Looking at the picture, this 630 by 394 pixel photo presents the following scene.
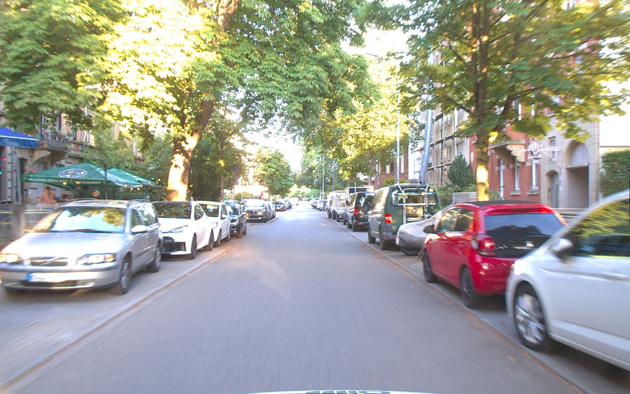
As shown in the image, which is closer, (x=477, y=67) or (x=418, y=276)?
(x=418, y=276)

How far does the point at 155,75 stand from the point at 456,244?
1117cm

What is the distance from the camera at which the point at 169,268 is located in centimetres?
1185

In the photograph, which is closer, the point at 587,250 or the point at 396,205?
the point at 587,250

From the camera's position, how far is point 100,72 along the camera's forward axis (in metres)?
13.9

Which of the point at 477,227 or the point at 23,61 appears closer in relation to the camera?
the point at 477,227

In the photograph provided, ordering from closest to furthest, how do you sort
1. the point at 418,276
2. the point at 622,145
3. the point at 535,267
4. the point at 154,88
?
the point at 535,267 < the point at 418,276 < the point at 154,88 < the point at 622,145

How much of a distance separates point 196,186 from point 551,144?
74.3 feet

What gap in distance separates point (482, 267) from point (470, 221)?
841 millimetres

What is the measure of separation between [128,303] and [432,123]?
119 feet

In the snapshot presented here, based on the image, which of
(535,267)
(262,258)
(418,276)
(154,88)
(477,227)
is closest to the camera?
(535,267)

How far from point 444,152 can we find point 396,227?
26858mm

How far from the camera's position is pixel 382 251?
15.9 m

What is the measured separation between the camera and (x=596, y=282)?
445 cm

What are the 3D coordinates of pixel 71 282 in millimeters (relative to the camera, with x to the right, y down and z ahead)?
(-3617, 1225, 7708)

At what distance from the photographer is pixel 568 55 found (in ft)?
35.9

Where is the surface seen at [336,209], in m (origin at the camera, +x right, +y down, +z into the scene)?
(1.27, 1.17, 40.11)

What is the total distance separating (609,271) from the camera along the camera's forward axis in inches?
169

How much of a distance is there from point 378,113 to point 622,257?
112ft

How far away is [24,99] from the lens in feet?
52.9

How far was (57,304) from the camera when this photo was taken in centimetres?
755

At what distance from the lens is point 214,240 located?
16820 millimetres

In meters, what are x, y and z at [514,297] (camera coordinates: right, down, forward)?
(2.17, 1.10, 5.89)
